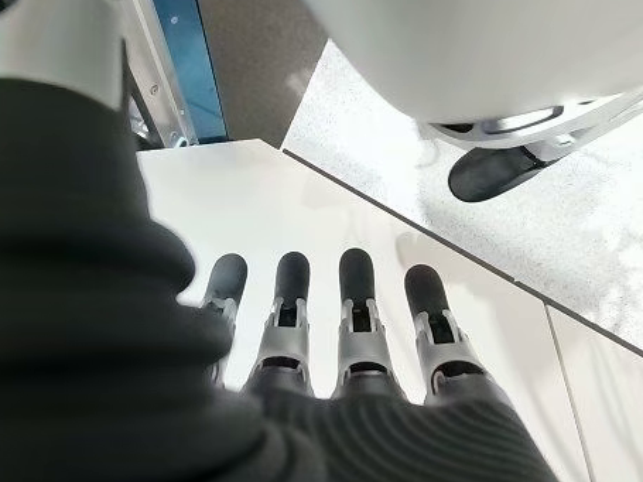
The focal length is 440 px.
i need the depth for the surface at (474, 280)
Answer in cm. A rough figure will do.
It's about 43 centimeters away.

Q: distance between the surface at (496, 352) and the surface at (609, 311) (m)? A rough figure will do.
I'd say 0.29 meters.

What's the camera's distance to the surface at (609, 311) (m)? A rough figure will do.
Roughly 0.54 meters from the viewpoint.

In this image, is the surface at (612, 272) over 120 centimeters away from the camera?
no

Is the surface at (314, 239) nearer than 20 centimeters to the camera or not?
no

